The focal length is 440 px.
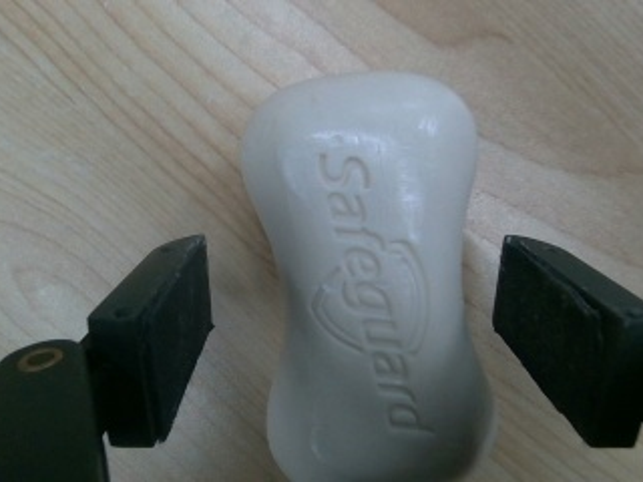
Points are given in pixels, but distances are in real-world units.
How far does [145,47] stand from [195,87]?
0.017 meters

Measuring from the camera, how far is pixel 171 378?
7.2cm

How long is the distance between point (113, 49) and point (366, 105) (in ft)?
0.241

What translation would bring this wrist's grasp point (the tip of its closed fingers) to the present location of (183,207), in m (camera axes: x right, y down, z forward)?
(-0.044, -0.015, 0.002)

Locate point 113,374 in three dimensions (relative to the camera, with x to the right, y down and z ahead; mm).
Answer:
(-30, 20, 63)

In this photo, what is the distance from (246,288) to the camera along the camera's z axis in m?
0.115

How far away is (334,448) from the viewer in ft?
0.283

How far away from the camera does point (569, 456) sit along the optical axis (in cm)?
11.6

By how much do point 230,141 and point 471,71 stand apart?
0.064 meters

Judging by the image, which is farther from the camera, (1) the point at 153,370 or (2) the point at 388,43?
(2) the point at 388,43

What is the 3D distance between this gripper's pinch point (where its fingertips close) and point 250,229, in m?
0.028

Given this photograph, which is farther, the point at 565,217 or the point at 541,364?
the point at 565,217

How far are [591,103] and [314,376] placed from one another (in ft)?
0.317

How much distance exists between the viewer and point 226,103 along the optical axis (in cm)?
11.3

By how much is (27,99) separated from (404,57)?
0.099m

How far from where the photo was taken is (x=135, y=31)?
4.42 inches

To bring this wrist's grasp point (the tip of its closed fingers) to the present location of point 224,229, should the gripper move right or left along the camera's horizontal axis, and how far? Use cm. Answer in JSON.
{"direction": "left", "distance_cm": 3.4}

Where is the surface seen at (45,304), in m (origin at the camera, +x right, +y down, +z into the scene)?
(-0.074, 0.017, 0.116)

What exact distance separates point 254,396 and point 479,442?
5.8 cm

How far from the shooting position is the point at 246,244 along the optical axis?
0.376 feet

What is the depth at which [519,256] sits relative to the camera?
85mm

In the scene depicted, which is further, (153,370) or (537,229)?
(537,229)

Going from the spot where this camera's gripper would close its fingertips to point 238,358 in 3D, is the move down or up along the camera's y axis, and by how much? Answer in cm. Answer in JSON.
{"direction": "down", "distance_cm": 2.5}

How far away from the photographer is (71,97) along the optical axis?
0.114m

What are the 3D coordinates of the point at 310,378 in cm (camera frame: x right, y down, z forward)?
(-0.2, 2.8, 8.7)
